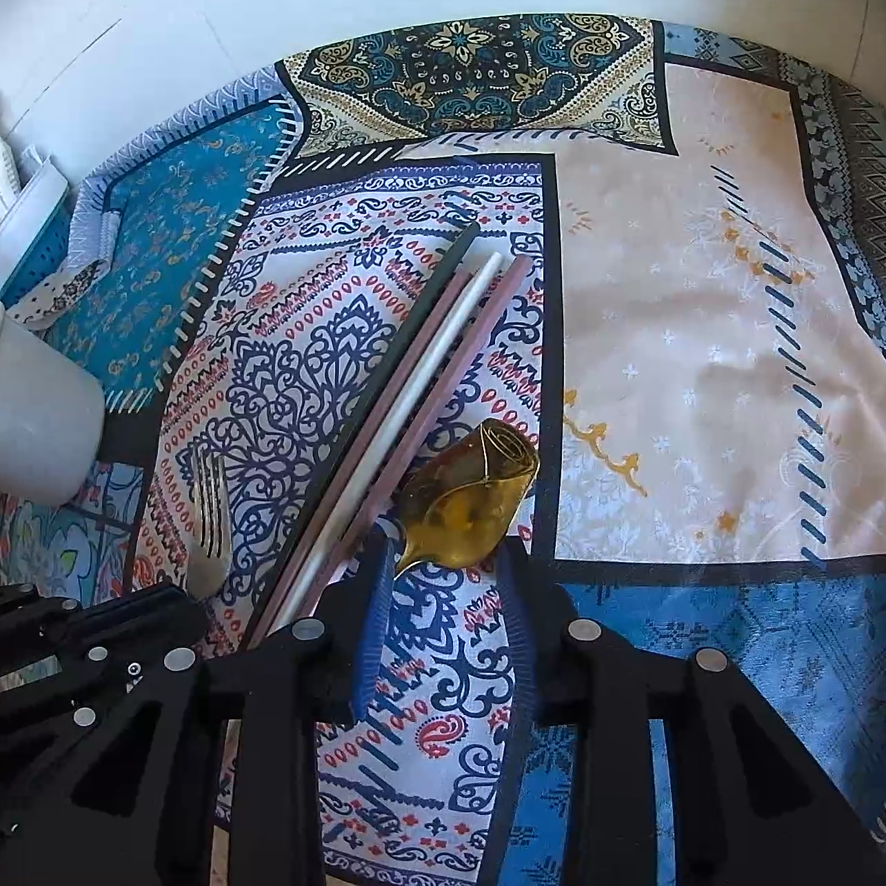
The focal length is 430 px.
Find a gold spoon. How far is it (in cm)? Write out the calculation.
Pixel: (474, 500)
Endpoints: (403, 548), (536, 453)
Span in the image = sqrt((536 - 403)**2 + (548 - 453)**2) = 163 px
True span ~ 4.7 cm
Distance = focal length * true span / span in the image = 430 * 4.7 / 163 = 12.4 cm
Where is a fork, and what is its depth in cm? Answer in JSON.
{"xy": [209, 514], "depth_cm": 15.0}
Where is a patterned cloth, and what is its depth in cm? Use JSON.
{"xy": [693, 349], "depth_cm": 13.4}
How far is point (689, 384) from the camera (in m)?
0.130
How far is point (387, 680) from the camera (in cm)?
12.0
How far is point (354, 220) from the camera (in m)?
0.188
